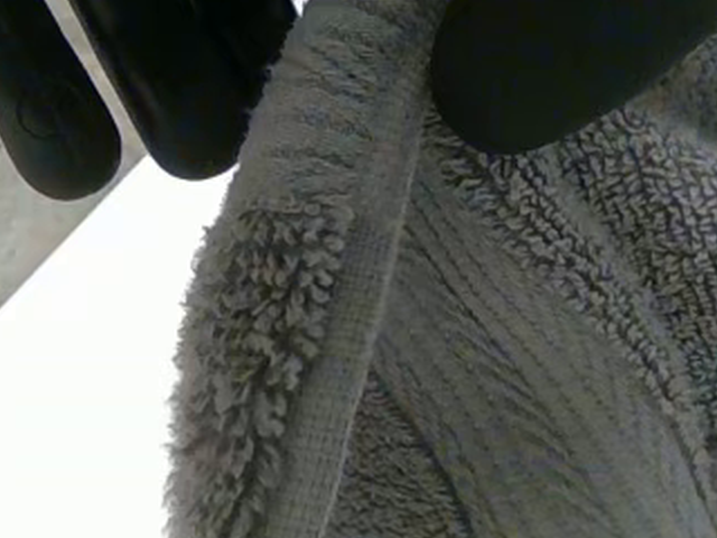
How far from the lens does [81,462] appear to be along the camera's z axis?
41.7cm

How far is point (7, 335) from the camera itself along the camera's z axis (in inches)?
23.85

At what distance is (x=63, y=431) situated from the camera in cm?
45.0

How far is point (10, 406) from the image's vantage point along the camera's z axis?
1.688 feet

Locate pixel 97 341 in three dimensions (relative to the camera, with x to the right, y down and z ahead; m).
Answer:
(-0.150, 0.042, 0.504)

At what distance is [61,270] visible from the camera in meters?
0.63

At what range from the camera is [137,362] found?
0.45 meters

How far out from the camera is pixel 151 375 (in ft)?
1.43

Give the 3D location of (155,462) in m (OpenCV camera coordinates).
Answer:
(-0.087, 0.082, 0.379)

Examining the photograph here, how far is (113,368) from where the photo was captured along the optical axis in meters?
0.47

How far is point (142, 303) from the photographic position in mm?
499
